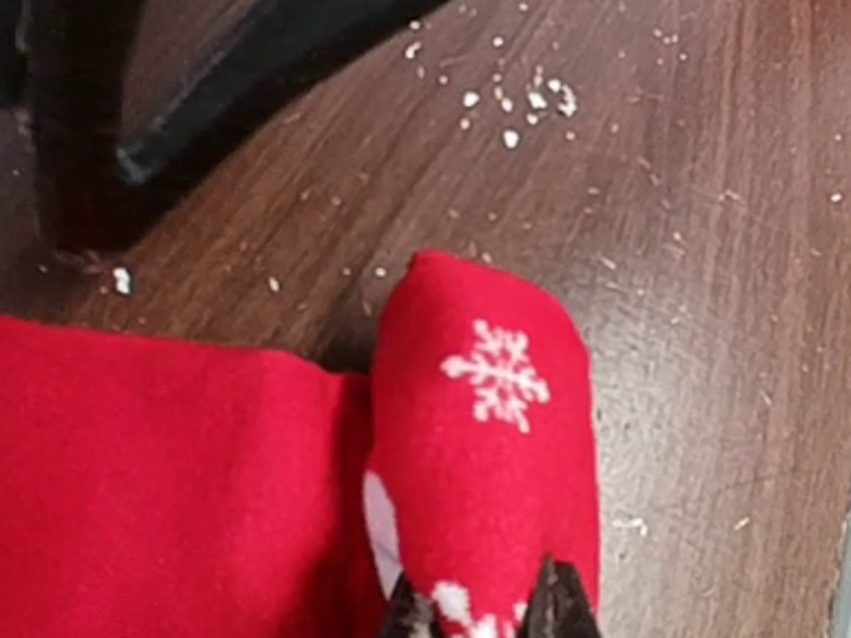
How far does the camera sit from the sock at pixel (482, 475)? The camera is 9 cm from the sock at pixel (482, 475).
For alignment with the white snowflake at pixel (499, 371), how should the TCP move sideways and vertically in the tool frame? 0 cm to the right and 3 cm up to line up with the white snowflake at pixel (499, 371).
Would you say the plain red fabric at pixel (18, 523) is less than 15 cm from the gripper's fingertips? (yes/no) Yes.
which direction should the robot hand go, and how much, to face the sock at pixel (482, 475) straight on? I'd say 0 cm to the left and 2 cm up.
